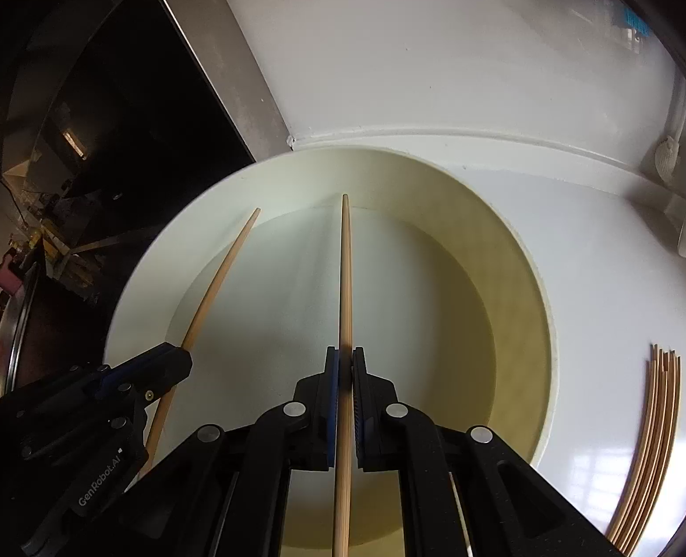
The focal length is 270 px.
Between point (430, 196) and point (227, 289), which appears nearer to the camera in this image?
point (430, 196)

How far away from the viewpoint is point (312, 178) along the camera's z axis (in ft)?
0.682

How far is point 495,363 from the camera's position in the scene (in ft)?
0.443

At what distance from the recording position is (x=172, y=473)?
4.6cm

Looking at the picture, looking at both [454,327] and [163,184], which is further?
[163,184]

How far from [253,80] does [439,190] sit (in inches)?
8.21

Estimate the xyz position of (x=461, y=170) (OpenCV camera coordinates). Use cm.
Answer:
(12.6, -11.8, 25.6)

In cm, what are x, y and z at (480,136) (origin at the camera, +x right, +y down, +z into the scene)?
(13.9, -14.8, 22.5)

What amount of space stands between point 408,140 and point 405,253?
14.5cm

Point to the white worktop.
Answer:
(607, 268)

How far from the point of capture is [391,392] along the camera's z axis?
0.089 meters

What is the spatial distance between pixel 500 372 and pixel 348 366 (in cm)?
8.7

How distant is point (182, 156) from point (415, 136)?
0.781 feet

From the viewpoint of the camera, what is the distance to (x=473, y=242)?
0.147m

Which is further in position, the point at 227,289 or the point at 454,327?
the point at 227,289

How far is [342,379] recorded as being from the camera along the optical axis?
0.367 feet

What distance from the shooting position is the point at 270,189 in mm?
216

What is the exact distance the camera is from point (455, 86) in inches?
7.60
